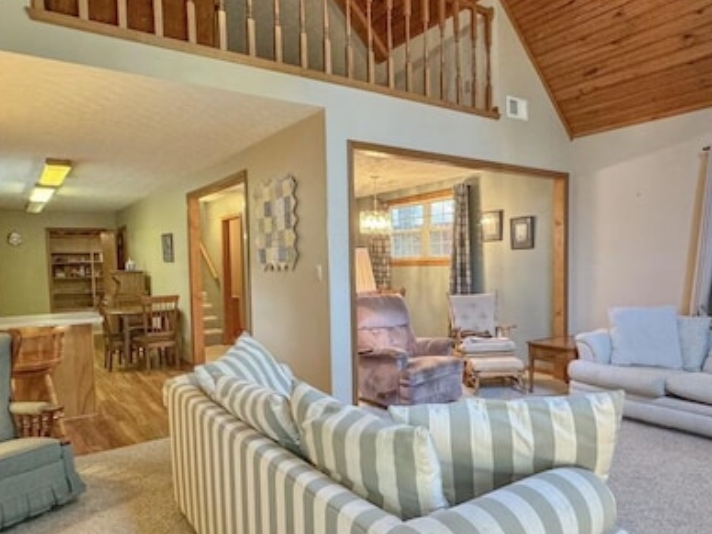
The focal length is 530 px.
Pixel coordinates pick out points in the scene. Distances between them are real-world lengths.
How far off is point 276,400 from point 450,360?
9.97 ft

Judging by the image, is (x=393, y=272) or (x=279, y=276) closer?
(x=279, y=276)

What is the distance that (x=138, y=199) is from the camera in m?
8.36

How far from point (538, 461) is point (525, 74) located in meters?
4.57

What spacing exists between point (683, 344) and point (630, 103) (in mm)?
2278

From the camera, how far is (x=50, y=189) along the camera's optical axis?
6694mm

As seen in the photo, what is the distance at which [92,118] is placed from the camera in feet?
12.7

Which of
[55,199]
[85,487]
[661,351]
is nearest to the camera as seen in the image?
[85,487]

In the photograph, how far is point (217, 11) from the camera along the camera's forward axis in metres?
3.58

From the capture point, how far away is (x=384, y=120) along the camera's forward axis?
418cm

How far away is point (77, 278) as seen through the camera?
10057 mm

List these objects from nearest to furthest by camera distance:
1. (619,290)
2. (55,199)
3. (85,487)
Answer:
1. (85,487)
2. (619,290)
3. (55,199)

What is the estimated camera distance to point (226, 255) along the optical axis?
7.92 m

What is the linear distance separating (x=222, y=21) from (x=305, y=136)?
0.96 metres

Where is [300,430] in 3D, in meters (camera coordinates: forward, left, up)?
(1.63, 0.17, -0.51)

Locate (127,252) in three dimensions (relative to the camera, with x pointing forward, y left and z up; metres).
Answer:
(9.67, 4.01, 0.22)

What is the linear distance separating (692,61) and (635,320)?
213 cm

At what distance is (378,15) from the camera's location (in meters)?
5.85

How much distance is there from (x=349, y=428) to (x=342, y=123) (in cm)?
294

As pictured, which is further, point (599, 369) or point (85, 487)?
point (599, 369)

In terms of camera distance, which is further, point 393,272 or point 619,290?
point 393,272

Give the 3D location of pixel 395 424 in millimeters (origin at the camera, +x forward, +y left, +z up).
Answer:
(1390, -110, -426)

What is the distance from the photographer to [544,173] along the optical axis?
17.7 ft
